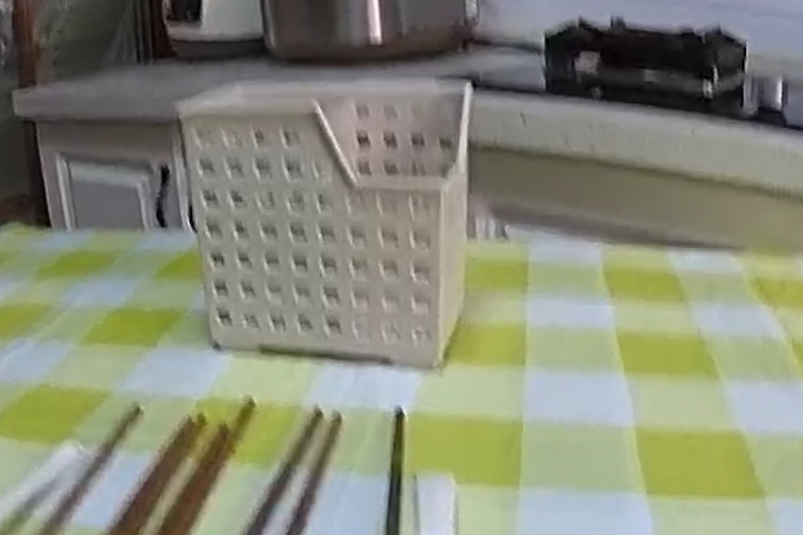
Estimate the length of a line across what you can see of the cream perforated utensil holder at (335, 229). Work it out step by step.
Actual span: about 17.0 cm
Opposite edges: (321, 356), (327, 76)
Span in pixels = sqrt((327 - 321)^2 + (356 - 76)^2) = 280 px
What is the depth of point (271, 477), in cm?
35.7
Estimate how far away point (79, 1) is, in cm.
140.1
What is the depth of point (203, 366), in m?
0.457
